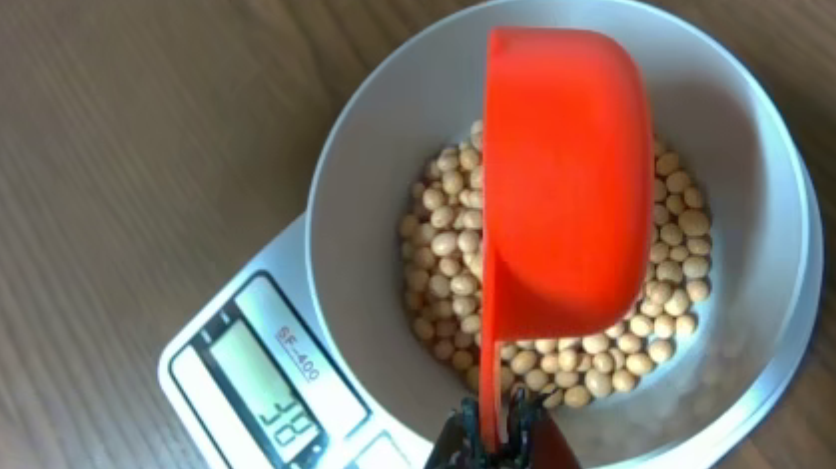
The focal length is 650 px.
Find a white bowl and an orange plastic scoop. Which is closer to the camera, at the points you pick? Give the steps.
White bowl: pixel (414, 106), depth: about 18.5 cm
Orange plastic scoop: pixel (569, 174), depth: about 10.1 cm
Compare the depths: 10.1 < 18.5
Closer: orange plastic scoop
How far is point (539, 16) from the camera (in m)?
0.170
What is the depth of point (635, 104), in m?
0.107
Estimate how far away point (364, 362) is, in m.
0.161
